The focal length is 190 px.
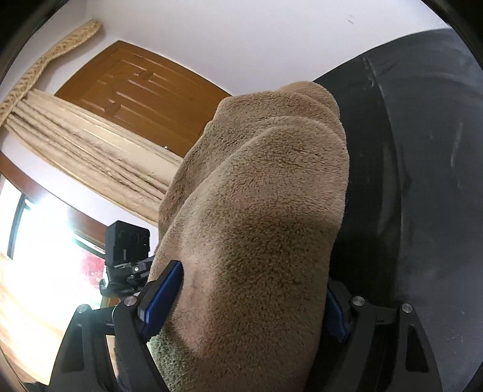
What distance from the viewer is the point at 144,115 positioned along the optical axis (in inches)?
41.41

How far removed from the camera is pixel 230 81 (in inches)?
46.30

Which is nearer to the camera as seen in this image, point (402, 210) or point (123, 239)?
point (402, 210)

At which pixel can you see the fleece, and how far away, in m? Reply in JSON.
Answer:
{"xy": [259, 211], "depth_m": 0.077}

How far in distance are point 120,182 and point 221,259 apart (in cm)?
104.1

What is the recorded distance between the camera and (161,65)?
3.610ft

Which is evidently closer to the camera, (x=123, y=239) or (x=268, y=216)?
(x=268, y=216)

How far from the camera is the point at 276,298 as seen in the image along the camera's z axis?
6.9 cm

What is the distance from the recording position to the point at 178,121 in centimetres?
117.9

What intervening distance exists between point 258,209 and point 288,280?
33 mm

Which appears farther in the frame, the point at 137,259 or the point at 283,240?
the point at 137,259

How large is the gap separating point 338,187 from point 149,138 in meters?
1.281

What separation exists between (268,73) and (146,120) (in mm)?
910

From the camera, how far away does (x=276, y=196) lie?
0.077 meters

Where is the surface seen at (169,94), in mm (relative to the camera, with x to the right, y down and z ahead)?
(-568, -890, 1149)

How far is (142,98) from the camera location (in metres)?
1.047

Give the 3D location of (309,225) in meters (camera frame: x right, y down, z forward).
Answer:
(0.027, 0.007, 0.074)

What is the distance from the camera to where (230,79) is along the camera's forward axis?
115.4cm
